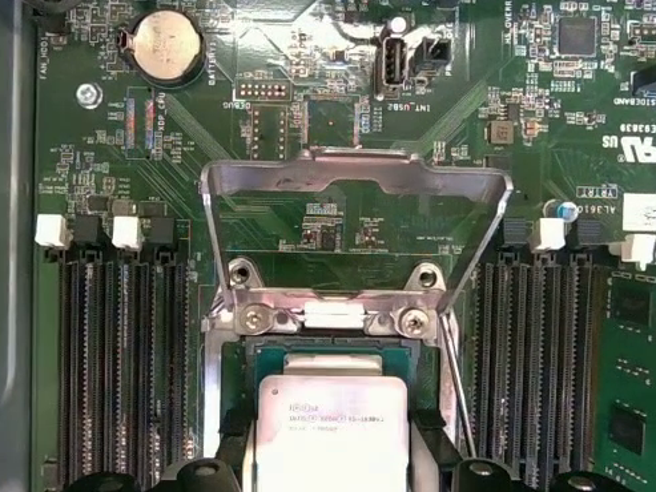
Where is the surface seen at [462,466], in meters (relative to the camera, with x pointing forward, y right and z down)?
(0.112, 0.028, 0.046)

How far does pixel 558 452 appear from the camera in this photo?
164mm

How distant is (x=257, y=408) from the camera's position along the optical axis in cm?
15.5

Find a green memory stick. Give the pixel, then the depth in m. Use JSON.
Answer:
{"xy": [638, 392], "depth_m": 0.145}

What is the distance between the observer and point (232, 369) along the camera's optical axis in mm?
157

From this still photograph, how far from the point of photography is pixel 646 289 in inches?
5.61

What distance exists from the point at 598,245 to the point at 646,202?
0.111 ft

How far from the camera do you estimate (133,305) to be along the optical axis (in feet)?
0.505

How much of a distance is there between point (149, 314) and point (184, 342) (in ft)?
0.043

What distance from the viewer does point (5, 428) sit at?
0.147m

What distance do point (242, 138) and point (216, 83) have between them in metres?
0.018

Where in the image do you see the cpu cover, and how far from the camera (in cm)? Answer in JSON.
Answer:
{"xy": [351, 169], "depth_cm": 9.9}

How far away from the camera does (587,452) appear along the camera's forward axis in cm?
16.3

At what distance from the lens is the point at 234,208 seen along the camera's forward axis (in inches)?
6.16

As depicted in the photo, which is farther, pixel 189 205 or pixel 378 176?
pixel 189 205

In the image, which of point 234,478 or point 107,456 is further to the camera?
point 107,456

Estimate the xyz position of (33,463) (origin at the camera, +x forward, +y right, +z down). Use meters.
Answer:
(0.156, -0.089, 0.066)

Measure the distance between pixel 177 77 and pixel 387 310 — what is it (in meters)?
0.091
